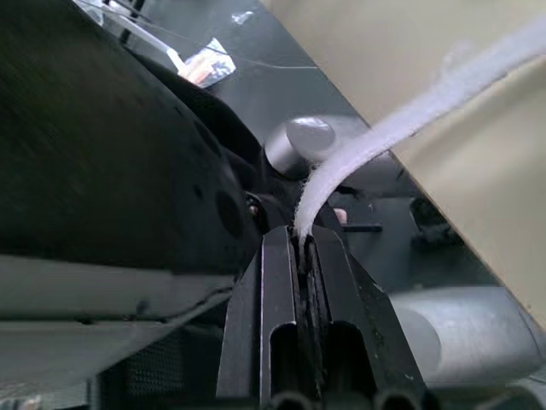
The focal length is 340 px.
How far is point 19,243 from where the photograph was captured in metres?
0.090

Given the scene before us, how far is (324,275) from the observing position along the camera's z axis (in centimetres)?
7.1

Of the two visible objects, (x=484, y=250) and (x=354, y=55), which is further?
(x=354, y=55)

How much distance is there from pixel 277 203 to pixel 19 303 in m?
0.240

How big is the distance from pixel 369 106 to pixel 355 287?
0.179 m

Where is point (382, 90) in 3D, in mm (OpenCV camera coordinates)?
(73, -76, 217)

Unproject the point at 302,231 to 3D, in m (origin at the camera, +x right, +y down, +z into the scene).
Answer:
(0.008, 0.007, 0.088)

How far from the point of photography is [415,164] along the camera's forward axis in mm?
190

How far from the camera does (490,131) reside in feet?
0.555

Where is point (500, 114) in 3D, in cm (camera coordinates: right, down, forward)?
(11.8, -4.7, 16.8)

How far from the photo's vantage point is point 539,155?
153mm

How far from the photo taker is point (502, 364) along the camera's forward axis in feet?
0.945

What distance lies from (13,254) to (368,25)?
25.0 centimetres

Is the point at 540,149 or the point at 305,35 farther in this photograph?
the point at 305,35

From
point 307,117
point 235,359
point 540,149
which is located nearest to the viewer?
point 235,359

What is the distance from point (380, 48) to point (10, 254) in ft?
0.768

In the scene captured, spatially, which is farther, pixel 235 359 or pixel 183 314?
pixel 183 314

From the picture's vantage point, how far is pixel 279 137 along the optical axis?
0.412m

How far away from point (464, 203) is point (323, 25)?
184 millimetres

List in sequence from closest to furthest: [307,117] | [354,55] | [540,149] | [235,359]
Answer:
[235,359] < [540,149] < [354,55] < [307,117]

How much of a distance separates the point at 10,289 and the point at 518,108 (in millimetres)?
220

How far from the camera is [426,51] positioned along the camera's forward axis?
0.204 meters

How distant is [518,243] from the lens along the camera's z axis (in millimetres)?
151
